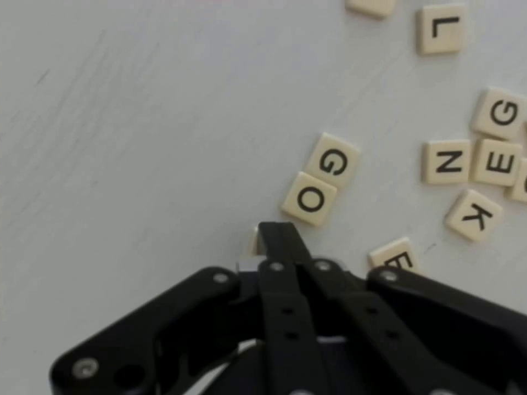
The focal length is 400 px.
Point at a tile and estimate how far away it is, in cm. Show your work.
Position in the image: (310, 198)
Edge pixels: (289, 190), (330, 209)
Size in pixels = √((330 − 289)² + (209 − 190)²) = 45 px
Physical size ≈ 2.0 cm
Depth = focal length × physical size ÷ size in pixels = 400 × 2.0 ÷ 45 = 17.8 cm
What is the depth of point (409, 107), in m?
0.17
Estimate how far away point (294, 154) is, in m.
0.17
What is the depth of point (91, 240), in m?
0.17
